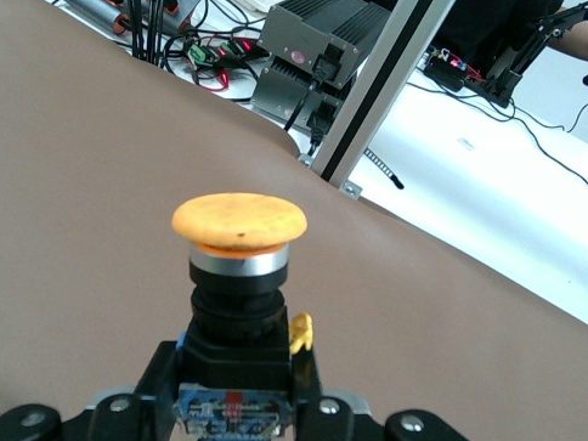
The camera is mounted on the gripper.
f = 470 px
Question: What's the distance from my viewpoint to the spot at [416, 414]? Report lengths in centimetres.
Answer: ~11.7 centimetres.

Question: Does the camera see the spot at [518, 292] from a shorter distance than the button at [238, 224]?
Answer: No.

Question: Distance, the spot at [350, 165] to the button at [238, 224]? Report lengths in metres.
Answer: ~0.368 metres.

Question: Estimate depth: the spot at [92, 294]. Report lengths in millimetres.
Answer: ~311 millimetres.

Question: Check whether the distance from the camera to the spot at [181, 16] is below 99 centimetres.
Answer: Yes.

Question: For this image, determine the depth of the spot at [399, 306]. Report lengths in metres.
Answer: ~0.427 metres.

